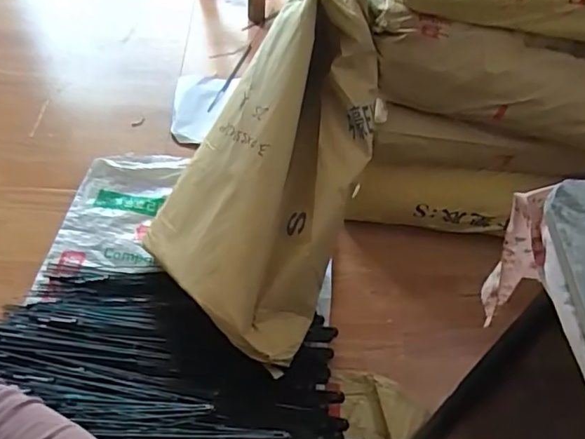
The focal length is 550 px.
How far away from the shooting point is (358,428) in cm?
106.6

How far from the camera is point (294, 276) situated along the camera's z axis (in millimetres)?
1029

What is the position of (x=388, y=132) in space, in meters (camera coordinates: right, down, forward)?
(0.206, -0.187, 1.171)

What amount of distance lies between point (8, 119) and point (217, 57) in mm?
648

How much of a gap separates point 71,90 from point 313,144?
3.246ft

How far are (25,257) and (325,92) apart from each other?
0.772 metres

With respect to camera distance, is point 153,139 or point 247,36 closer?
point 153,139

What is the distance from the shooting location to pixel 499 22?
100.9cm

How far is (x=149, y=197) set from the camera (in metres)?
1.367

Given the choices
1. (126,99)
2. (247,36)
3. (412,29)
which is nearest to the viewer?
(412,29)

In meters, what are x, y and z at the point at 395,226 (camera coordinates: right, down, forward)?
(0.252, 0.015, 1.346)

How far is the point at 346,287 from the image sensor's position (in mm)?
1257

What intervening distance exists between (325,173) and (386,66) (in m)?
0.234

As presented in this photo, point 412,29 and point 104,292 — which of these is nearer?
point 412,29

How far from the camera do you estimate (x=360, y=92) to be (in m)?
1.059

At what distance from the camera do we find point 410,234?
134.5 centimetres

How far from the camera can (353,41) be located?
1054 mm

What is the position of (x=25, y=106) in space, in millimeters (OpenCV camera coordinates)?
(-755, -320, 1566)

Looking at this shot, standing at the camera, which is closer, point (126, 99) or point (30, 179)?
point (30, 179)

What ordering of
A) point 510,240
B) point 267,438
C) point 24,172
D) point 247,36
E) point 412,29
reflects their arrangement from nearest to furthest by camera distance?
point 510,240
point 267,438
point 412,29
point 24,172
point 247,36

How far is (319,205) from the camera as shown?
102.3 cm

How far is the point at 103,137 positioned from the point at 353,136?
0.795 meters

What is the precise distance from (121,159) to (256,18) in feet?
2.848
